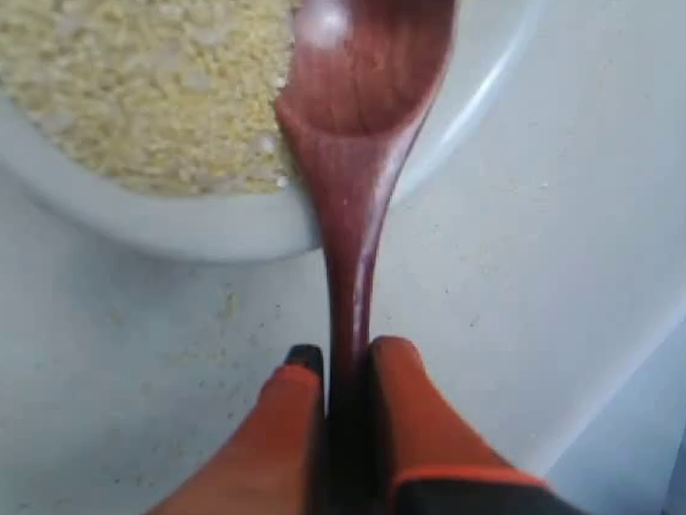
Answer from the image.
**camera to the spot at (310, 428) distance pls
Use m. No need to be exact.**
Approx. 0.09m.

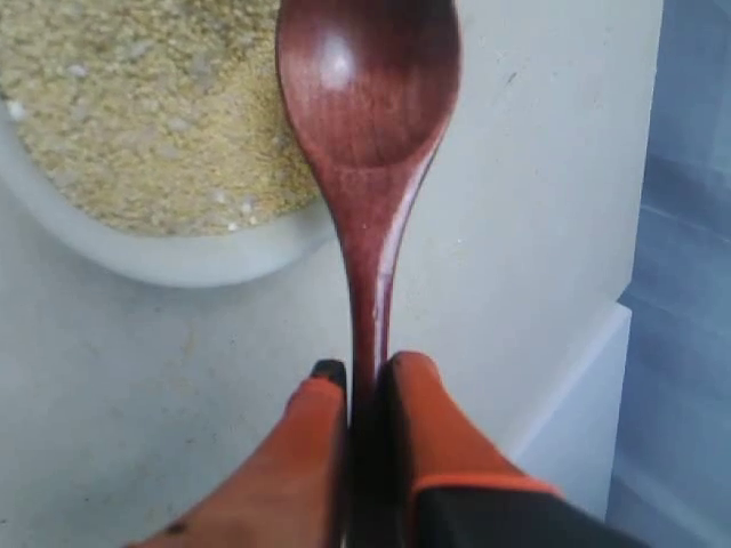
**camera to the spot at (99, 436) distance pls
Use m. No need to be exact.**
Approx. 0.21m.

